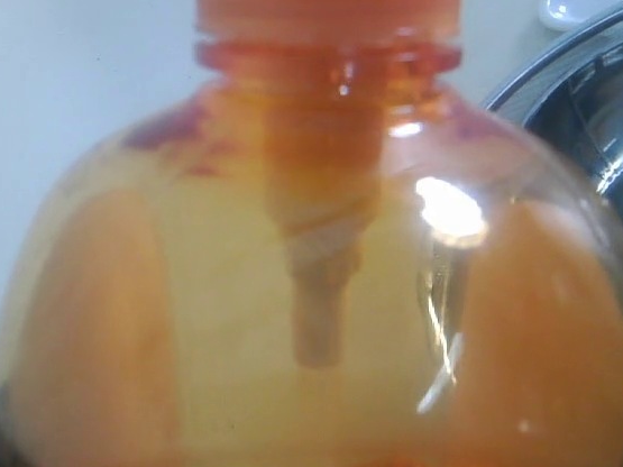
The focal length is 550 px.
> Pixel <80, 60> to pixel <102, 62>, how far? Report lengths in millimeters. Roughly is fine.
17
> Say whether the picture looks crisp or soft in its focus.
soft and blurry
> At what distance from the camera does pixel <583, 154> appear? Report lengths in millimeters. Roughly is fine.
220
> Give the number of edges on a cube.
12
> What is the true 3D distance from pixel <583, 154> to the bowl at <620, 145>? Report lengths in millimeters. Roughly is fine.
13
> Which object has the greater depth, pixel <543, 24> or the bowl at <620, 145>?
pixel <543, 24>
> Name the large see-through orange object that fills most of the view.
a bottle
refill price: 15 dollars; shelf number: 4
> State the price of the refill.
15 dollars
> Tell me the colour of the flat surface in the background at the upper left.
white or pale grey
